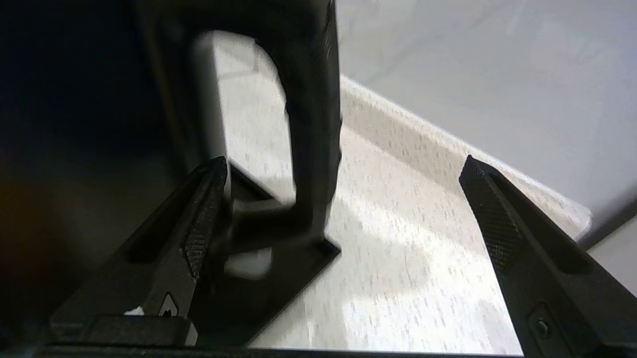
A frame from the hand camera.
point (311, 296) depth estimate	21.0cm
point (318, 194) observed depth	12.7cm
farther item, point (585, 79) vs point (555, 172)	Point (555, 172)
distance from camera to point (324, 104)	9.9cm
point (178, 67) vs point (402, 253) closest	Point (178, 67)
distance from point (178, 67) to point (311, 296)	16.1cm
